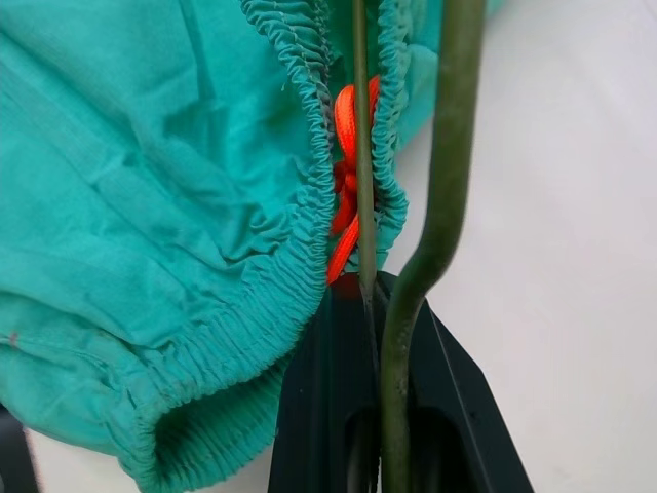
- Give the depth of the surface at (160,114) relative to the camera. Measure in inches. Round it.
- 5 inches
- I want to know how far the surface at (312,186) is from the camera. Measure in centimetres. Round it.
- 9 centimetres
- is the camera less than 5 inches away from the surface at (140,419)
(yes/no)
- yes
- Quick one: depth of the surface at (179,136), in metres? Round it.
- 0.12 metres
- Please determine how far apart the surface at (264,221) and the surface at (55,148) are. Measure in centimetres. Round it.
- 7 centimetres
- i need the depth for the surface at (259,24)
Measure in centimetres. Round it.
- 9 centimetres
